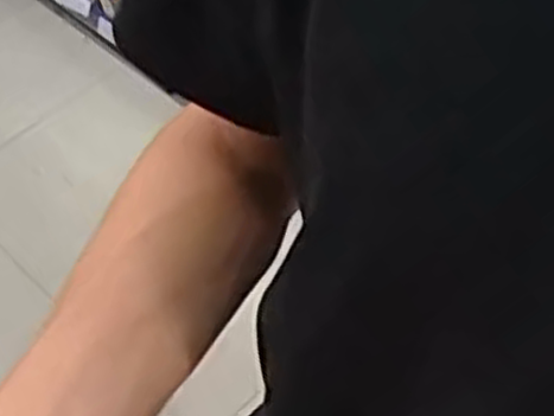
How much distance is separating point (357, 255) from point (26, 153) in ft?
5.458

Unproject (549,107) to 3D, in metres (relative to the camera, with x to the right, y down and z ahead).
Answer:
(0.071, -0.027, 0.250)

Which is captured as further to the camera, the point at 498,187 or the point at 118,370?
the point at 118,370

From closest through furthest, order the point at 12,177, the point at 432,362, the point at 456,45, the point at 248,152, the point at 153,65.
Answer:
the point at 456,45
the point at 432,362
the point at 153,65
the point at 248,152
the point at 12,177

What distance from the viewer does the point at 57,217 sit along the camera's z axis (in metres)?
1.966

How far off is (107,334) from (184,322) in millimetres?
38

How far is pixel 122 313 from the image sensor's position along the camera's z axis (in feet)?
1.351

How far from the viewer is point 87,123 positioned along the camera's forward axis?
1932mm

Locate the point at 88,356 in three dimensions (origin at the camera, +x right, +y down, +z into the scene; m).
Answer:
(-0.082, 0.065, 0.401)

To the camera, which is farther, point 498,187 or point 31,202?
point 31,202

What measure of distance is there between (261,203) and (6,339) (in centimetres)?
164.1

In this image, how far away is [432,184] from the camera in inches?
10.13

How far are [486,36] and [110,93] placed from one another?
1767 mm

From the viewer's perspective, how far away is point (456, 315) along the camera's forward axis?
265 millimetres

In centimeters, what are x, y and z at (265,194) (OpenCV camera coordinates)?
(-0.6, -0.6, 44.1)

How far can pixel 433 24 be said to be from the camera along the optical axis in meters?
0.248

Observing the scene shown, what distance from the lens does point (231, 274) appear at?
0.443 m

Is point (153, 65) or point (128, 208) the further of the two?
point (128, 208)

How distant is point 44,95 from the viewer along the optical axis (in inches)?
76.92

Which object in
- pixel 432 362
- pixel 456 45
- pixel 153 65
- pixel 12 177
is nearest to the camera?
pixel 456 45

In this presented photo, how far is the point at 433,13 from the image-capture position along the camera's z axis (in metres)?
0.247

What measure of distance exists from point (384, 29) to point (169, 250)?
0.673 ft

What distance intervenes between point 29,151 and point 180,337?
150.7cm
